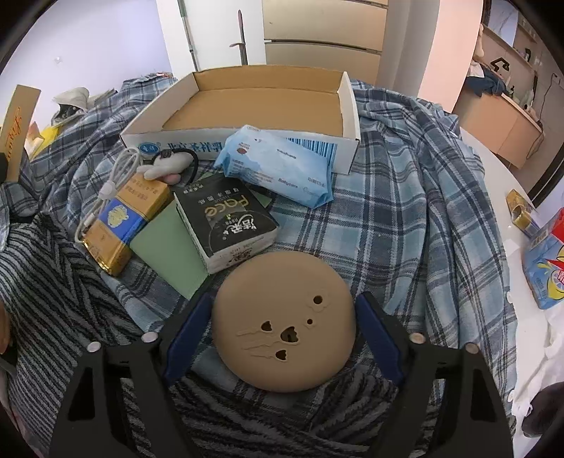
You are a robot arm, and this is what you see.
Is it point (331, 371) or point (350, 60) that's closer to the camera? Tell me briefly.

The nearer one is point (331, 371).

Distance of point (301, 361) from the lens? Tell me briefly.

Roughly 3.6 inches.

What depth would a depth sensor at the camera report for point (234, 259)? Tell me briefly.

4.9 inches or so.

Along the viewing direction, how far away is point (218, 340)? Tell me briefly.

Close to 3.9 inches.

